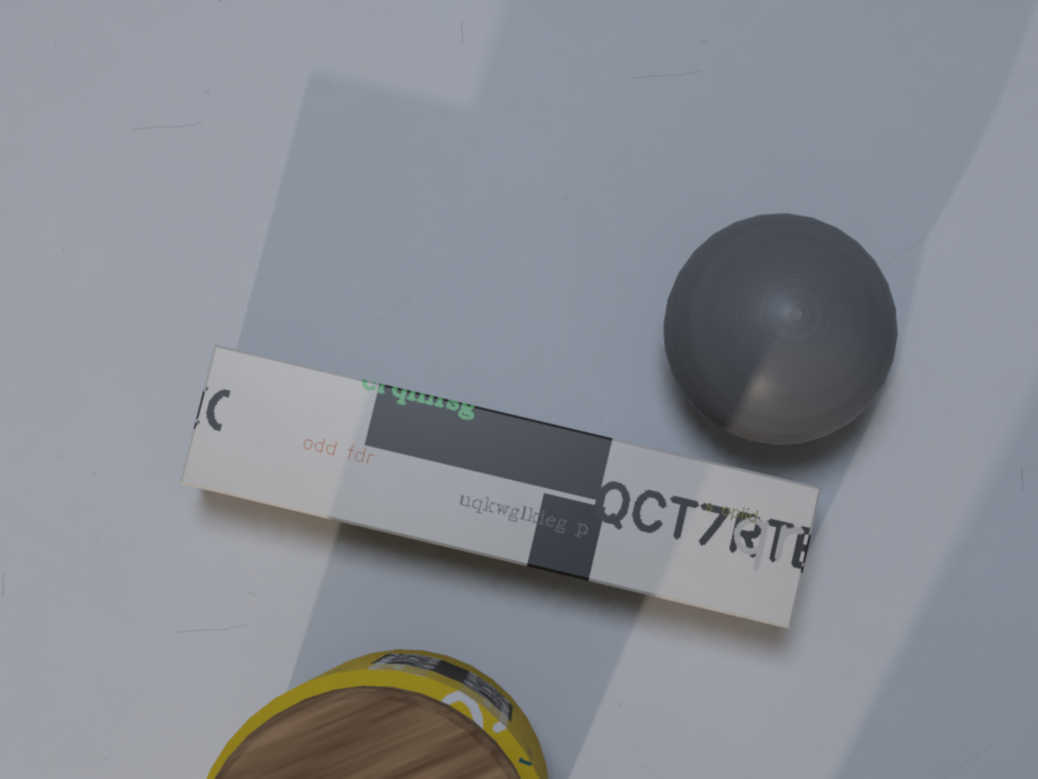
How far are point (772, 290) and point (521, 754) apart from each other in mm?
149

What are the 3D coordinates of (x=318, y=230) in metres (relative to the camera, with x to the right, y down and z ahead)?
(-0.062, -0.049, 0.586)

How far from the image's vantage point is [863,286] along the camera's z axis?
1.722 ft

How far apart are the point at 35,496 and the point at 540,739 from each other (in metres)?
0.17

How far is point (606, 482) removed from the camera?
0.54 meters

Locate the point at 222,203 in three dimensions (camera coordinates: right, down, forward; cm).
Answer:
(-9.1, -5.7, 58.7)

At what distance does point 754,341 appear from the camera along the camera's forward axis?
51.8 cm

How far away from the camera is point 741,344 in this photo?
51.9 cm

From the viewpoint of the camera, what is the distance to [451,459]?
0.54 meters

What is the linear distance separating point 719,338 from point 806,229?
0.132ft

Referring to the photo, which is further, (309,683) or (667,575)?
(667,575)

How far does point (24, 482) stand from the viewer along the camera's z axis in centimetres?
57.9

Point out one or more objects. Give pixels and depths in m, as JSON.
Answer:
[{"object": "box", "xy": [502, 486], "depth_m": 0.542}]

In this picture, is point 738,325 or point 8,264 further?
point 8,264

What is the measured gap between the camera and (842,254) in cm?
52.6

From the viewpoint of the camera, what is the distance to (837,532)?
577 mm

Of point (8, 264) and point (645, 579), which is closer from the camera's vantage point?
point (645, 579)

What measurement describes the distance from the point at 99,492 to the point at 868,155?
25.7cm
